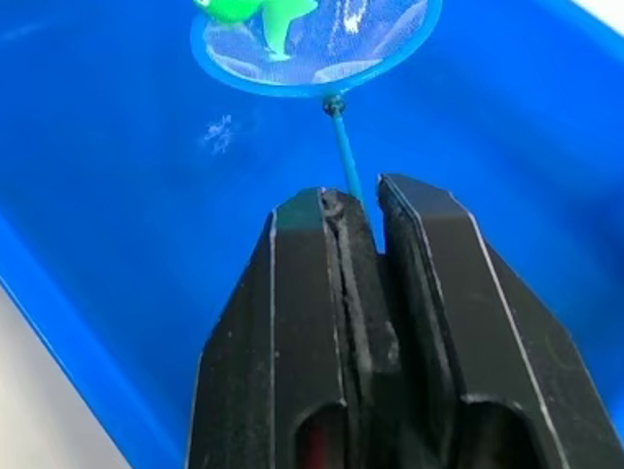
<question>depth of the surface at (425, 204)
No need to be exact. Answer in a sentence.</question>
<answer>Its depth is about 3 in.</answer>
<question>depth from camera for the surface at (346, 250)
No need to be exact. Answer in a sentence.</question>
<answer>The camera is 3 in from the surface at (346, 250).</answer>
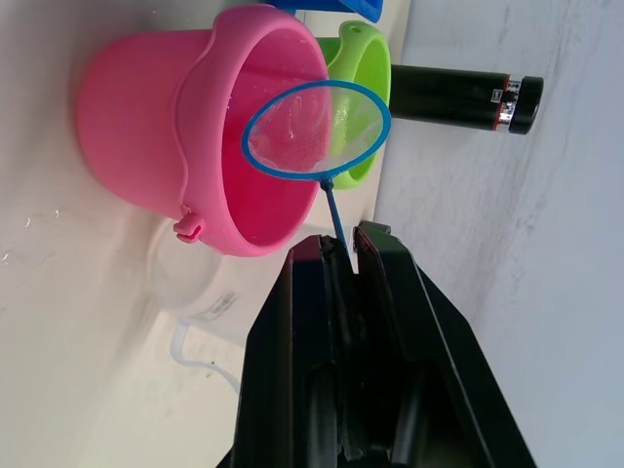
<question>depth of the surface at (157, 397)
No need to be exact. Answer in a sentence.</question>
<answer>Its depth is about 10 in.</answer>
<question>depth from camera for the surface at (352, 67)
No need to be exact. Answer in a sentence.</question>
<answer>The camera is 10 in from the surface at (352, 67).</answer>
